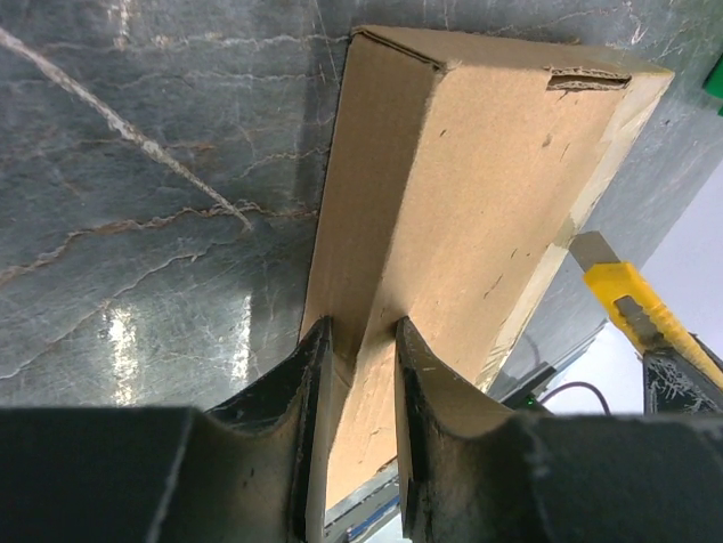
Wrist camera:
Kindly provide the distance between pixel (502,38) and pixel (525,167).
a) 2 centimetres b) 4 centimetres c) 7 centimetres
Answer: b
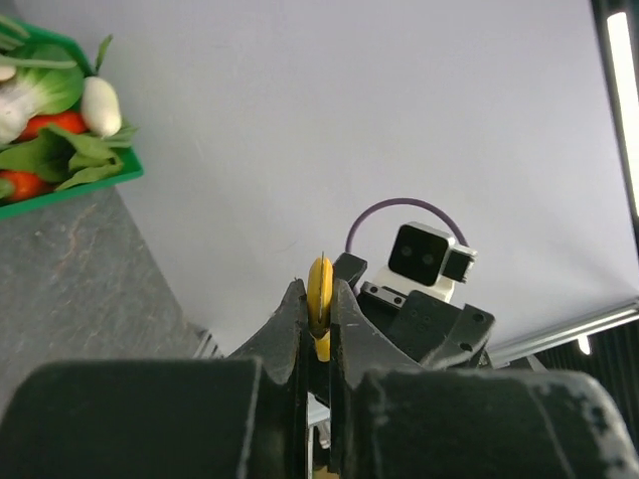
Kindly provide the distance between pixel (188,266) and pixel (31,354).
a) 84 centimetres b) 39 centimetres
Answer: b
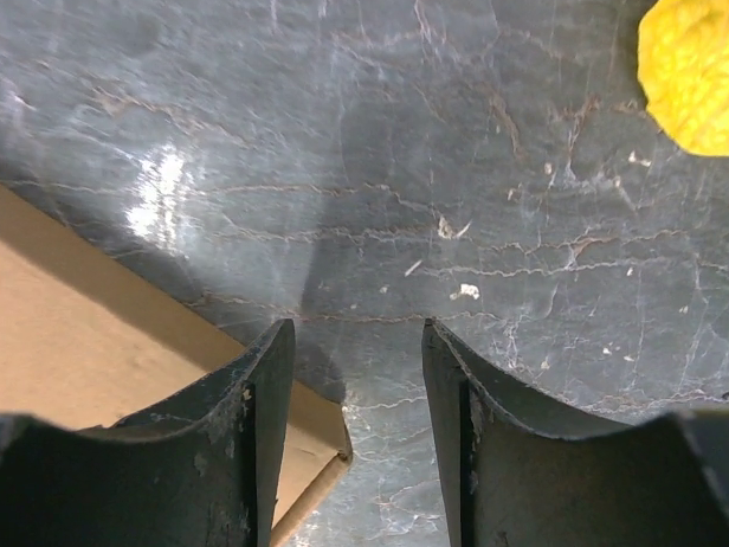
Kindly provide the distance between pixel (317,248) and pixel (202,46).
a) 14 centimetres b) 7 centimetres
Answer: b
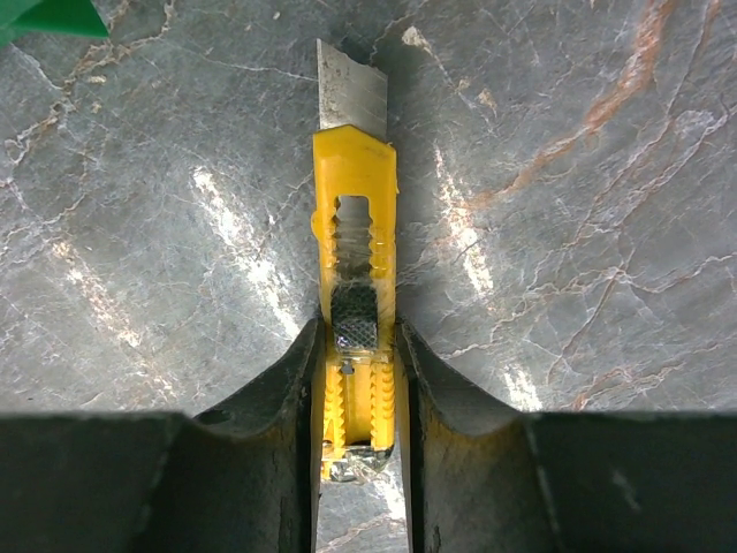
Kindly provide the distance between pixel (539,182) and pixel (112,376).
a) 16 centimetres b) 32 centimetres
Answer: a
